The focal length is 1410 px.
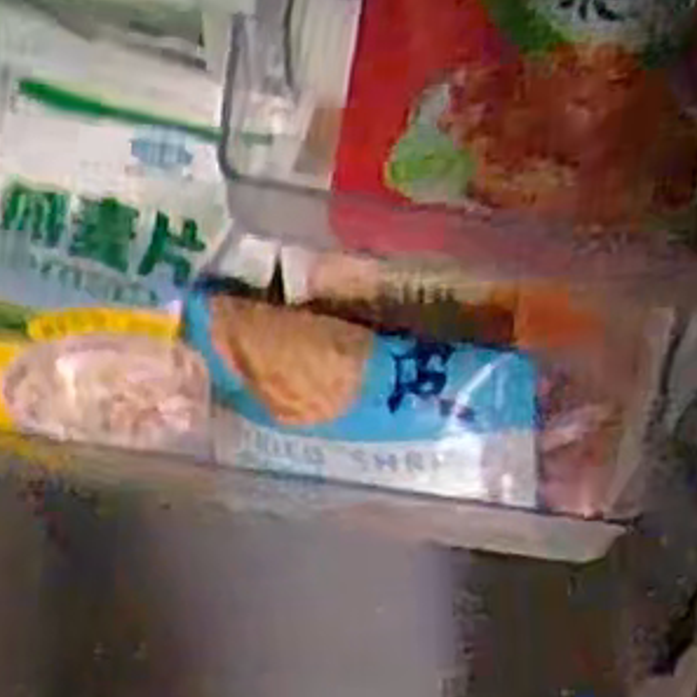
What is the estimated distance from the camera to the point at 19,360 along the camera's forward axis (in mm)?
597

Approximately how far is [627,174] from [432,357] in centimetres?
19.2

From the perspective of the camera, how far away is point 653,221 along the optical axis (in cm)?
44.1

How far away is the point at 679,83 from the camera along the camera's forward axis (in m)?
0.410

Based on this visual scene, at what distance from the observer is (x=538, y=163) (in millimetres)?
427

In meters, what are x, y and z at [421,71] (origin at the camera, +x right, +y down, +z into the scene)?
(0.021, -0.082, 0.416)

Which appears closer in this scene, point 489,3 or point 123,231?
point 489,3

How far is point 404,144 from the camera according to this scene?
0.426m

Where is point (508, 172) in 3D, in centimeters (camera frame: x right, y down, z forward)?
(4.8, -5.3, 42.9)

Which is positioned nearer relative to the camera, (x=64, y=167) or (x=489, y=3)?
(x=489, y=3)

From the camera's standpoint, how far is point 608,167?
0.428m

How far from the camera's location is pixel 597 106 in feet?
1.362

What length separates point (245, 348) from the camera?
2.076 feet

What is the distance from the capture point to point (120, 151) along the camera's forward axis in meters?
0.546

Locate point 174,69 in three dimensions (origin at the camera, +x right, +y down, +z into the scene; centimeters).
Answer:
(-6.3, -10.2, 51.2)

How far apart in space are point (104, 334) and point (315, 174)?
120 millimetres

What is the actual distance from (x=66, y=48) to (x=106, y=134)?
4.0cm

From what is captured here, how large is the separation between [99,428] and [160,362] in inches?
1.90

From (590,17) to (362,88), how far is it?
0.226 ft

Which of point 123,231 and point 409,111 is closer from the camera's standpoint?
point 409,111

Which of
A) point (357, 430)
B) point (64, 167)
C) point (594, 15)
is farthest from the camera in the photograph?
point (357, 430)

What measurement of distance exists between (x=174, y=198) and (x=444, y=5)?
19.1 cm

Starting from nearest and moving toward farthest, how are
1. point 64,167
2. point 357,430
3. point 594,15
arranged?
point 594,15, point 64,167, point 357,430
